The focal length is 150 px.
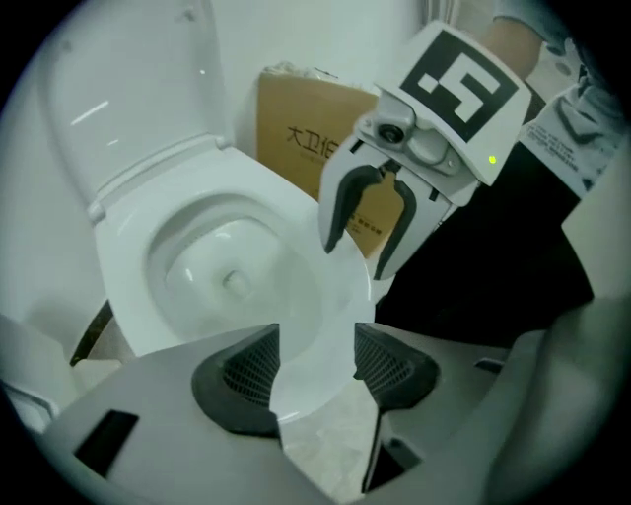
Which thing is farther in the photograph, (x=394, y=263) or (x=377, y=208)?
(x=377, y=208)

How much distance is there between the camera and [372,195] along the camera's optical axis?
544mm

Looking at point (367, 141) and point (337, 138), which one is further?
point (337, 138)

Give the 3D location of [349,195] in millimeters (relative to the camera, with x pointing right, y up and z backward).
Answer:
(33, 56, -143)

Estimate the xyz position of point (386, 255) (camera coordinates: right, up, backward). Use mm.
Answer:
(63, -4, -127)

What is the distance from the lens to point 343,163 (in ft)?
0.400

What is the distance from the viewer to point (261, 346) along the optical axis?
0.217 ft

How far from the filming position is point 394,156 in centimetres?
9.9

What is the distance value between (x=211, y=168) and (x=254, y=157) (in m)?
0.607

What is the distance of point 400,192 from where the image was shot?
0.363ft

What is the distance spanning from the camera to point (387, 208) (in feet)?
1.795

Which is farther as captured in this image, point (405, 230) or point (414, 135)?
point (405, 230)

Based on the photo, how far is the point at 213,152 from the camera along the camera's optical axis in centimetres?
24.2

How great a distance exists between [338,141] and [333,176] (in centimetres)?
46.2

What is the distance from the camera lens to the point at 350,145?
4.49 inches

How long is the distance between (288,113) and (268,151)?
0.218 metres

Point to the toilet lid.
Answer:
[128,89]

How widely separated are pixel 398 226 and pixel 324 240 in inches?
2.83
